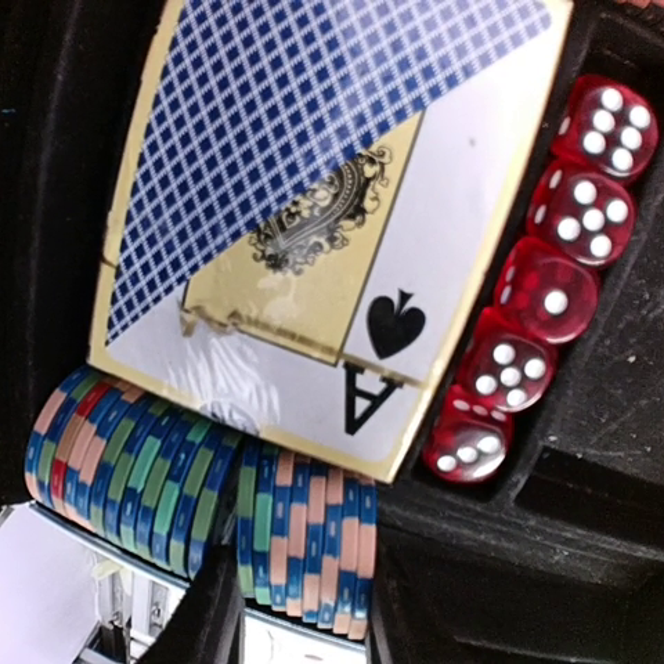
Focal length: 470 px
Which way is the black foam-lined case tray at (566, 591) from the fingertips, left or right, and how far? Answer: Seen from the wrist camera, the black foam-lined case tray at (566, 591) is offset from the fingertips by 80 mm right.
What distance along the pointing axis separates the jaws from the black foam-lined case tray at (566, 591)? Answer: Looking down the gripper's axis, the fingertips are behind the black foam-lined case tray at (566, 591) by 5 mm.
